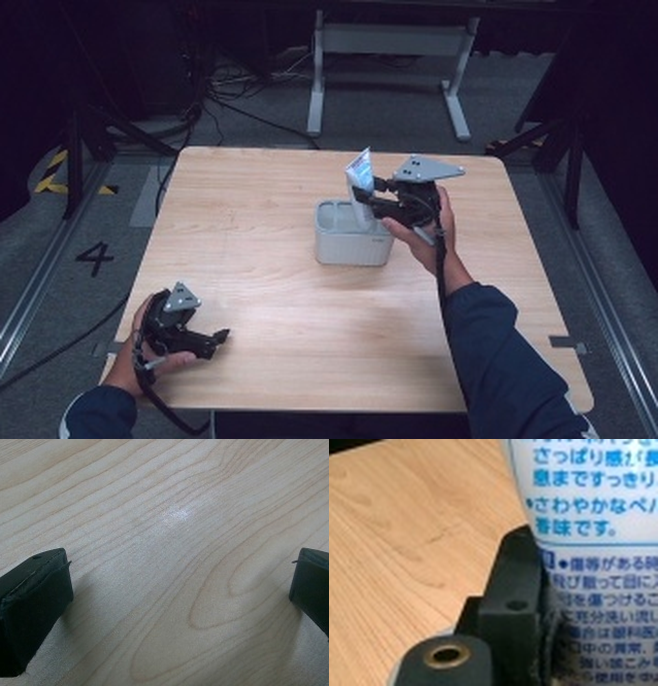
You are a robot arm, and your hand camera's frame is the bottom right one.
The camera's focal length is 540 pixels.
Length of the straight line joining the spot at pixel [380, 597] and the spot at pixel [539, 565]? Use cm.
30.7 cm
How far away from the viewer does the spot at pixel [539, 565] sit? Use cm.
8.4 cm
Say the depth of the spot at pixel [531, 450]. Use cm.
7.5 cm
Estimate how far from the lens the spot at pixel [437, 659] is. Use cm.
7.2 cm
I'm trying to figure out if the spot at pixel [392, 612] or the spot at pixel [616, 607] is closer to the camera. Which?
the spot at pixel [616, 607]
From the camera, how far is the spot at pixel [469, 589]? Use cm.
38.2 cm
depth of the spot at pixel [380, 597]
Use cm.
38.0 cm
